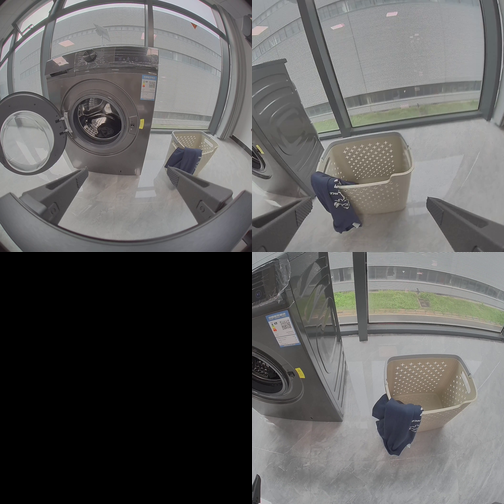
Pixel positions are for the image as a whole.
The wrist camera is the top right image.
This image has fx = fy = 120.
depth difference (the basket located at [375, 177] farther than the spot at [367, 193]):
33.1 cm.
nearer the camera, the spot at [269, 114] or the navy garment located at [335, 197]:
The navy garment located at [335, 197].
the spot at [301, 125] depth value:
67.6 cm.
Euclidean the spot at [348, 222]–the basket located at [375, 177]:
34.9 cm.
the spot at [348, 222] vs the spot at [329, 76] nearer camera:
The spot at [348, 222].
